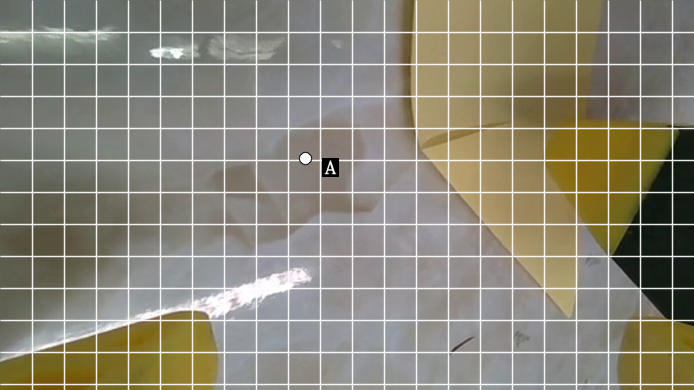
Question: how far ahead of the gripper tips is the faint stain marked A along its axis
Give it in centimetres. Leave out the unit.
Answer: 4.6

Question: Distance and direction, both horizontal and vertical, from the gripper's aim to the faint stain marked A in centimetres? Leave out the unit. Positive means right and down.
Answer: [-2.7, -1.1]

